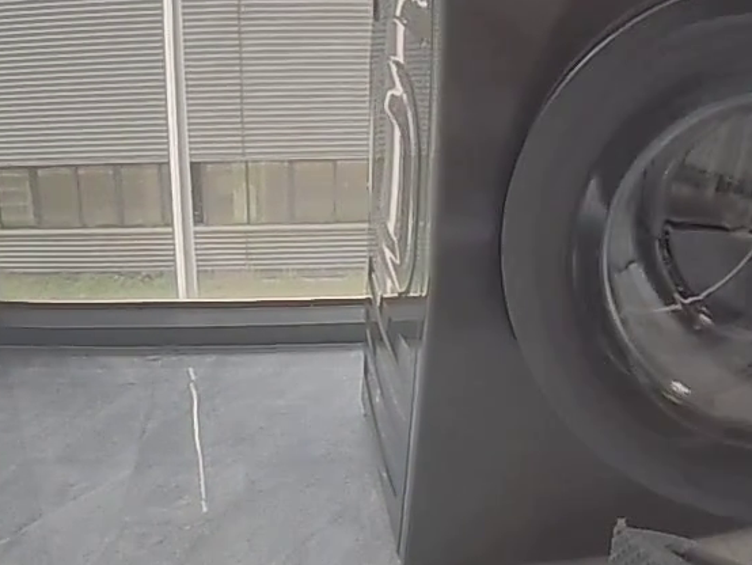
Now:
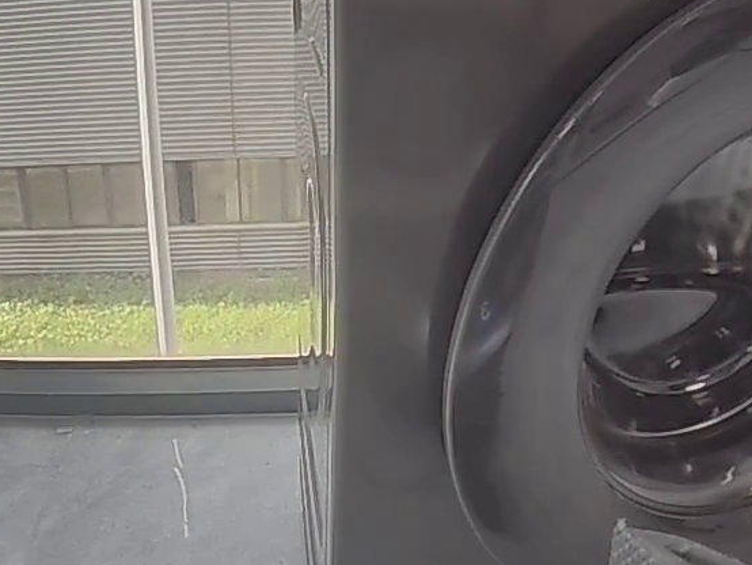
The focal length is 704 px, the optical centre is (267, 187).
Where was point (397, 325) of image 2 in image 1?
[472, 197]
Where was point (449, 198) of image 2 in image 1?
[506, 115]
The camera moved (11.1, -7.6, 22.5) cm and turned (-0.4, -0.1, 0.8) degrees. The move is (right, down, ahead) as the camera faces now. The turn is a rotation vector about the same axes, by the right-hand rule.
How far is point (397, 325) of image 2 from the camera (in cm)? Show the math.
In image 1: (472, 197)
Lens distortion: small
With the camera's turn undone = (472, 197) rotated by (0.4, 0.1, -0.8) degrees = (473, 189)
Disparity in y = 189 - 325 = -136 px
Pixels from centre = 189 - 187 = 2 px
Depth = (focal length * move down - pixels from centre * move ahead) / disparity = (704 * (-7.6) - 2 * 22.5) / (-136) = (-5350.4 - 45) / (-136) = -5395.4 / (-136) = 39.7 cm
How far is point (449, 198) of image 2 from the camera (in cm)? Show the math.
In image 1: (506, 115)
Lens distortion: too large to triangulate
Depth by eye ≈ 36.7 cm
